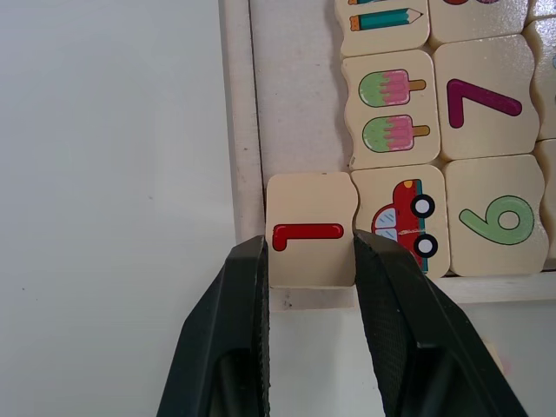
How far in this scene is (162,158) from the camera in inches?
4.61

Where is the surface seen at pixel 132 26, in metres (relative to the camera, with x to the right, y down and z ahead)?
(-0.050, -0.062, 0.117)

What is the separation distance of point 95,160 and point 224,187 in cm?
4.7

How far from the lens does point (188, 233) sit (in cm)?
11.7

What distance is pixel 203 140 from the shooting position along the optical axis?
4.53 inches

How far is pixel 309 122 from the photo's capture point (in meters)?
0.111

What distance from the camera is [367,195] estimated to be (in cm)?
10.8

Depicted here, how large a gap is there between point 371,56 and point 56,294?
13.6cm

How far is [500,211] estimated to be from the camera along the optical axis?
0.106 m

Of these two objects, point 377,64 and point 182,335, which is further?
point 377,64

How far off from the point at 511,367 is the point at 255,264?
0.095 meters

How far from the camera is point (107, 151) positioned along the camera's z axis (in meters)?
0.119

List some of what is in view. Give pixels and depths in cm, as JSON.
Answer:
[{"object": "puzzle board", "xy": [241, 103], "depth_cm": 11.3}]

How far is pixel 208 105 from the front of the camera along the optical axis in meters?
0.114

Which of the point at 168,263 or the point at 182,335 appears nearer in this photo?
the point at 182,335

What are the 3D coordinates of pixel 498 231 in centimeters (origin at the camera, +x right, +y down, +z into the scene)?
(6.9, 0.7, 10.6)

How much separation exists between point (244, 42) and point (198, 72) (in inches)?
0.72
